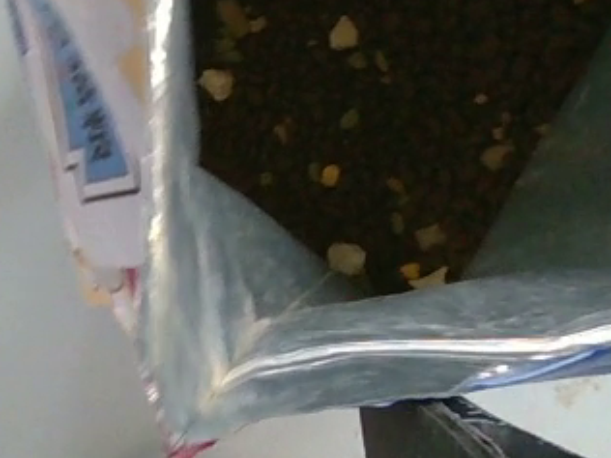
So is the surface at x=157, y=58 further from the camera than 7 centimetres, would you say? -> Yes.
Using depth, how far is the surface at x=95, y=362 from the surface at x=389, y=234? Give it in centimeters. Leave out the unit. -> 23.5
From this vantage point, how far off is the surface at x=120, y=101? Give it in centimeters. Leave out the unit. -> 14.8
